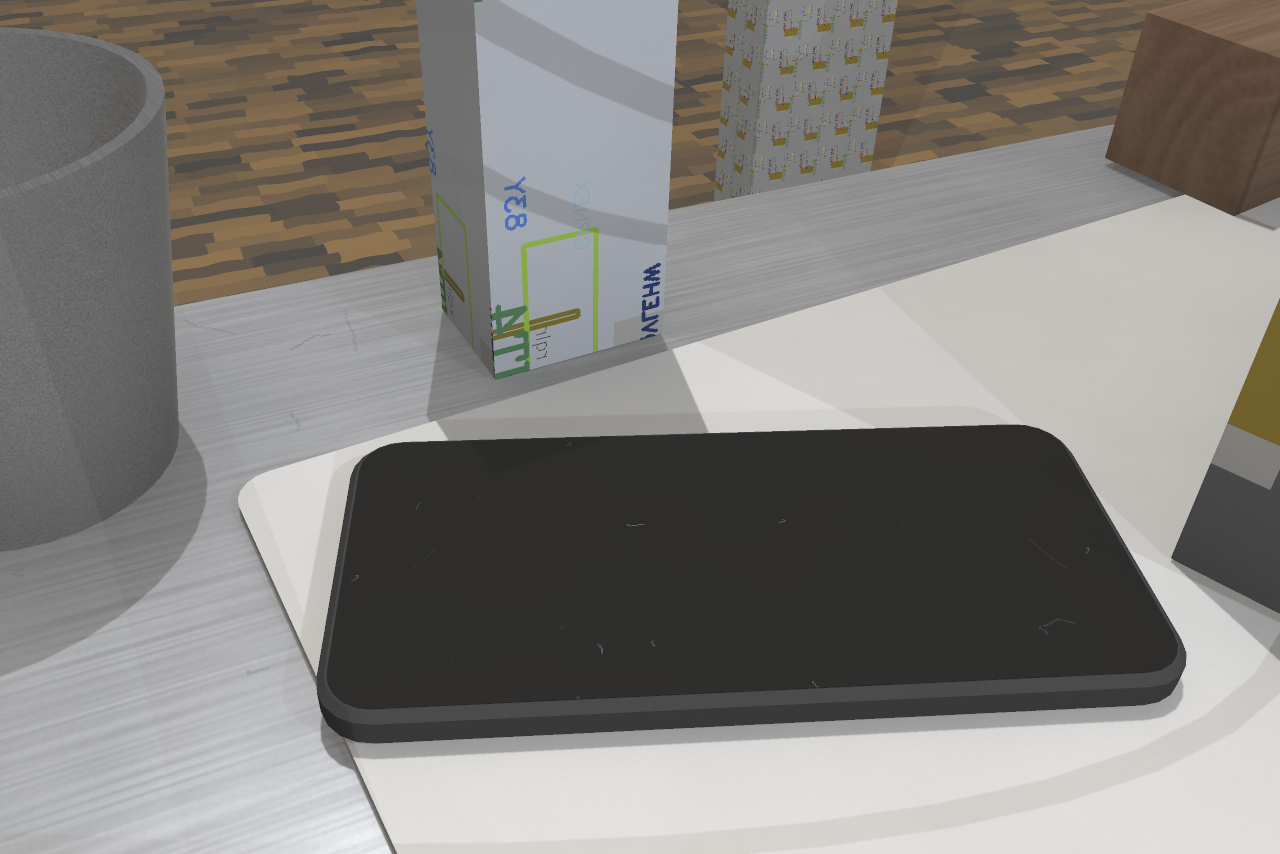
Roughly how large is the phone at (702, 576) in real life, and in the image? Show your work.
Physical size ≈ 15.4 cm
Edge pixels: (330, 595), (1132, 556)
Size in pixels = √((1132 - 330)² + (595 - 556)²) = 803 px
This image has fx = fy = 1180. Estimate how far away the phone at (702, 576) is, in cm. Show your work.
Depth = focal length · physical size / size in pixels = 1180 · 15.4 / 803 = 22.6 cm
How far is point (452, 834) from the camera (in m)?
0.189
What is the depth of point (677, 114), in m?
2.737
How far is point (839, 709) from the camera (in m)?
0.205
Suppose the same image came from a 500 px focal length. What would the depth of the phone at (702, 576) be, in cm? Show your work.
Depth = focal length · physical size / size in pixels = 500 · 15.4 / 803 = 9.6 cm
